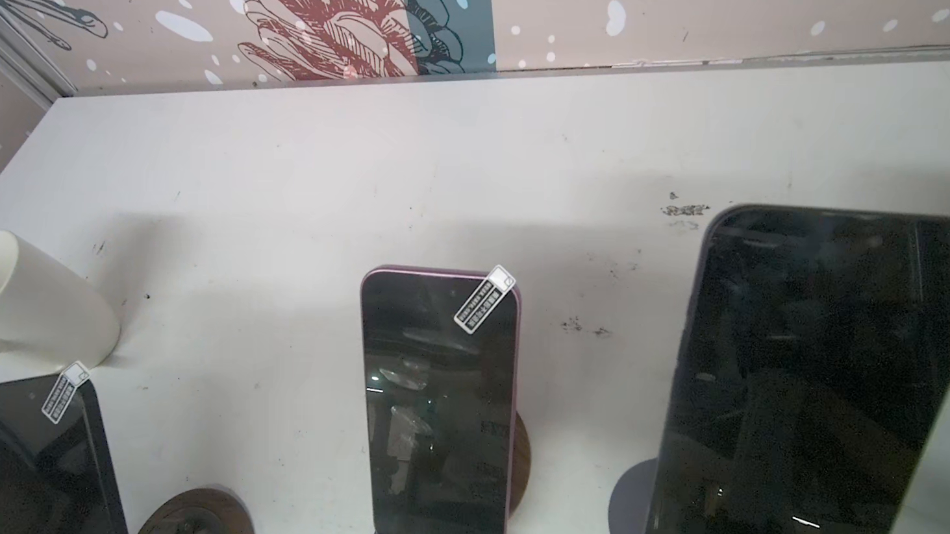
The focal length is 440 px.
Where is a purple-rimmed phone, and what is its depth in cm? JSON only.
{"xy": [437, 371], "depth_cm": 19.6}
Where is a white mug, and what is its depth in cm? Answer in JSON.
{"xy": [0, 298], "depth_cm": 29.0}
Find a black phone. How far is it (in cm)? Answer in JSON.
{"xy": [836, 301], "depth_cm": 13.4}
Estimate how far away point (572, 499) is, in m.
0.258
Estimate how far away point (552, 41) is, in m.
0.430
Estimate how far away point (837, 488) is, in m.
0.148
